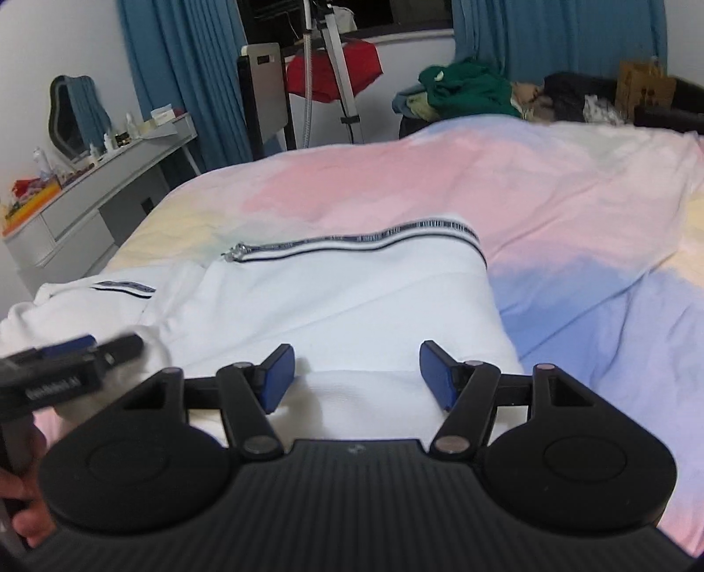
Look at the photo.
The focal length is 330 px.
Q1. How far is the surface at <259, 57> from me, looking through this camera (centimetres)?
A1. 90.7 centimetres

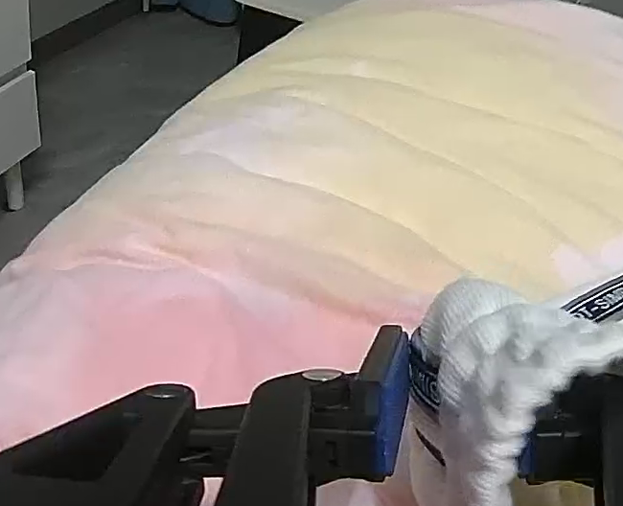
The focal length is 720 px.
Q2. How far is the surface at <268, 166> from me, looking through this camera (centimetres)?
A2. 35.9 centimetres

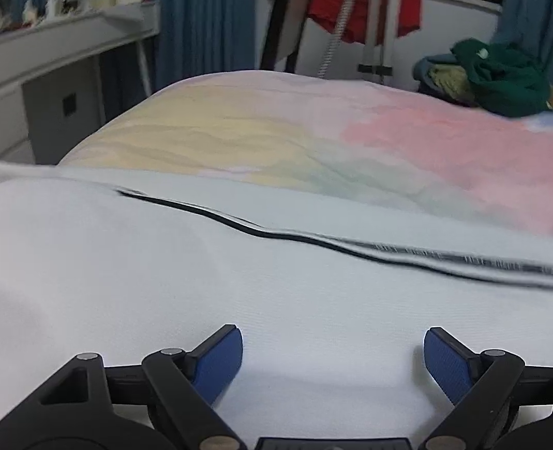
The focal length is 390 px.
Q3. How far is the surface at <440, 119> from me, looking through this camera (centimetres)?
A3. 46.6 centimetres

